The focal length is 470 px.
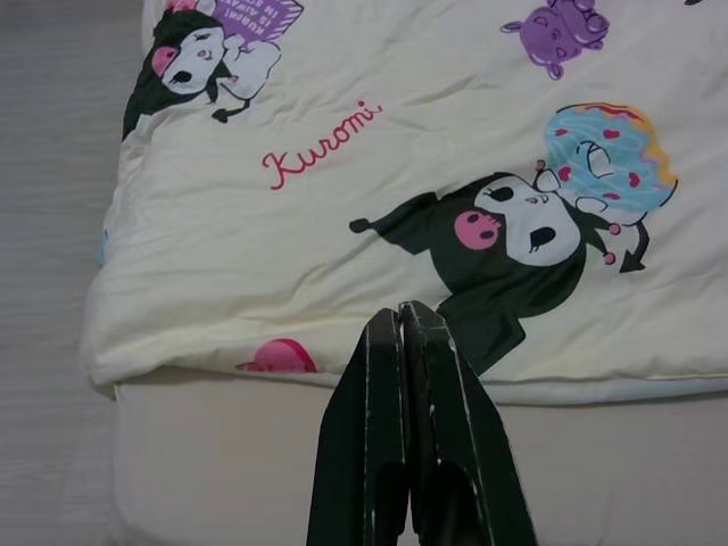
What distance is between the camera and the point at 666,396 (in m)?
0.364

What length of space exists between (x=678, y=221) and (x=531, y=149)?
138 millimetres

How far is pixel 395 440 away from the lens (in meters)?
0.069

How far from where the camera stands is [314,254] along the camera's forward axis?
40.3 cm

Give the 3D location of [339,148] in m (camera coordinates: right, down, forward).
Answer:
(-0.029, -0.126, 0.458)

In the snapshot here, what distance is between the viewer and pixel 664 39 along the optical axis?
479 mm

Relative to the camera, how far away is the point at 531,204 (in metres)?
0.408

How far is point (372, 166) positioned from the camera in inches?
17.45

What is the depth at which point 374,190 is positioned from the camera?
1.409 feet

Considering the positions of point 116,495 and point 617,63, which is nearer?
point 116,495

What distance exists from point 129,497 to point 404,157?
37.7 cm

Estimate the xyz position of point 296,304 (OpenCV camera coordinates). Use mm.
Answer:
(-60, 23, 386)

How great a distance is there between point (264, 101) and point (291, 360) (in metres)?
0.283

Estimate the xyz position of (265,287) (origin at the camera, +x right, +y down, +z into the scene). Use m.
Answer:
(-0.087, 0.009, 0.393)

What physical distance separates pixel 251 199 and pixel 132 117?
0.207m

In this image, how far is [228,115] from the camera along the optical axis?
48.7 cm

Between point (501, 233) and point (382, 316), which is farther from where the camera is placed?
point (501, 233)

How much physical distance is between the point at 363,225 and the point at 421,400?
13.51 inches

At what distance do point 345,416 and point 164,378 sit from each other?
1.249 ft

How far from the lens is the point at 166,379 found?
0.405 metres

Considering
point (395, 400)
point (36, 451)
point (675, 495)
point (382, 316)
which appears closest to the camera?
point (395, 400)

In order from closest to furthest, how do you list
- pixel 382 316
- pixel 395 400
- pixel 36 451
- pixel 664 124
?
pixel 395 400 → pixel 382 316 → pixel 664 124 → pixel 36 451
